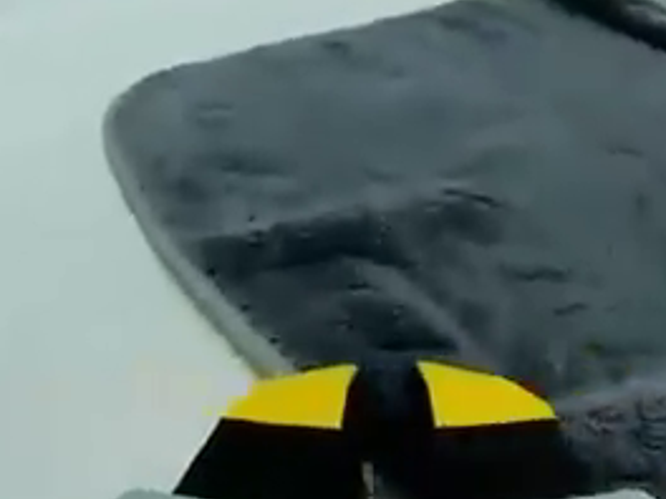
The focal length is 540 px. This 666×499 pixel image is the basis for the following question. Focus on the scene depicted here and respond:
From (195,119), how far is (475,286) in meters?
0.135

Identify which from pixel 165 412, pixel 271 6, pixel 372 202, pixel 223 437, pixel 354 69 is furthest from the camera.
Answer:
pixel 271 6

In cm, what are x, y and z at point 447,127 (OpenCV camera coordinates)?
(4.8, -5.0, 21.5)

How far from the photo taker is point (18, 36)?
12.04 inches

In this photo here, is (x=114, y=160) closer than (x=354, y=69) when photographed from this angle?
Yes

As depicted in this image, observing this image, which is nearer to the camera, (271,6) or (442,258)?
(442,258)

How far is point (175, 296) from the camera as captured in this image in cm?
15.3

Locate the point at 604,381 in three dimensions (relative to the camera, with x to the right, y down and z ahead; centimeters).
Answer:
(6.5, 3.5, 11.7)

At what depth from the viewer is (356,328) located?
0.142 meters

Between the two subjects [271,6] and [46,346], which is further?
[271,6]

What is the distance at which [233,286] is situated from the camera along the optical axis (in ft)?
0.503

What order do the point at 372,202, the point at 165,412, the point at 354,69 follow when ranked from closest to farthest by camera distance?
the point at 165,412
the point at 372,202
the point at 354,69

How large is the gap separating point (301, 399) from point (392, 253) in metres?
0.068

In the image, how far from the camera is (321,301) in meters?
0.149

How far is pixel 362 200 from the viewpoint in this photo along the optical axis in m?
0.177

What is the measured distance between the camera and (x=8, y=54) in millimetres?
283

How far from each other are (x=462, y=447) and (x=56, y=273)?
0.132 m

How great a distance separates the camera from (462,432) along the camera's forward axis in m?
0.089

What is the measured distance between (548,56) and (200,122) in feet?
0.658

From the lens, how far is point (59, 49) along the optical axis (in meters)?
0.287

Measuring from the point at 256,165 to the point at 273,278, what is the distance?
5.6cm

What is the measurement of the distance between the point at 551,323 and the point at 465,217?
0.049 meters

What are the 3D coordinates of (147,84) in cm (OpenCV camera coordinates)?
(-9.3, -7.8, 24.4)
